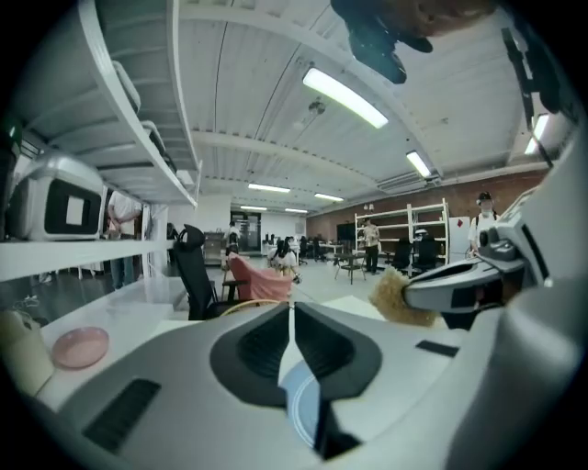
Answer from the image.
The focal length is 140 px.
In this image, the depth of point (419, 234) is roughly three hundred two centimetres.
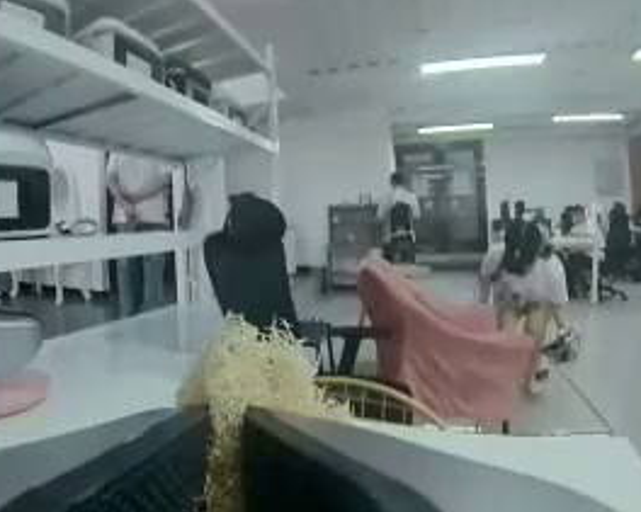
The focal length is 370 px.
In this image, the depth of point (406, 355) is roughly one hundred forty-five centimetres.
